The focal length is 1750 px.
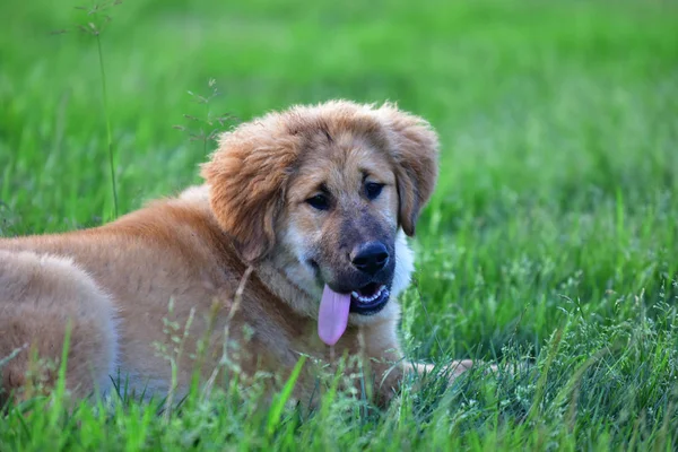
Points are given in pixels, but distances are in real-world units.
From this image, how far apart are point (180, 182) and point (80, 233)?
4943mm

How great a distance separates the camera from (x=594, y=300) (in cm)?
994

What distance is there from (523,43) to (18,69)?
36.4ft

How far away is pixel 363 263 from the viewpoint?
26.6 feet

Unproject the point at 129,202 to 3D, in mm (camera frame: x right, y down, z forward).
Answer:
(-1415, -156, 11820)

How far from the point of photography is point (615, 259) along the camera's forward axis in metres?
11.0

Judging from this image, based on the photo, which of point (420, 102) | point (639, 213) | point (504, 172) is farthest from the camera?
point (420, 102)

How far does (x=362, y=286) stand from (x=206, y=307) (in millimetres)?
788

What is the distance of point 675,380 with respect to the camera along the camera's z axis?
307 inches

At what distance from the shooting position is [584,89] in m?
21.5

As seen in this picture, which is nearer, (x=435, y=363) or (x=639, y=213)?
(x=435, y=363)

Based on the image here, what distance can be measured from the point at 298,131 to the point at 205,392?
212 centimetres

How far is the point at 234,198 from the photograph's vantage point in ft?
27.8

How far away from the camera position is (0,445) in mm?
5891

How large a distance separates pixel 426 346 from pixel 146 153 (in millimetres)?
6312

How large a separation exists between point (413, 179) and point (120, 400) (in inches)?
115

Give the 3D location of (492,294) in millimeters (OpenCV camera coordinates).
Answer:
(866, 387, 9906)

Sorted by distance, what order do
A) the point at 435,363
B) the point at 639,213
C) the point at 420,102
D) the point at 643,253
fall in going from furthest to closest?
the point at 420,102 → the point at 639,213 → the point at 643,253 → the point at 435,363

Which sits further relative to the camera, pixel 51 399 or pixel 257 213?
pixel 257 213

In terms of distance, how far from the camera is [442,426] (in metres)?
6.52

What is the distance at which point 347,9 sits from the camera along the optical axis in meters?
33.5

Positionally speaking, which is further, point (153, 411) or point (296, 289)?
point (296, 289)

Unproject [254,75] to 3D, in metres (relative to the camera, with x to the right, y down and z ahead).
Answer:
(-1.10, -1.98, 22.97)
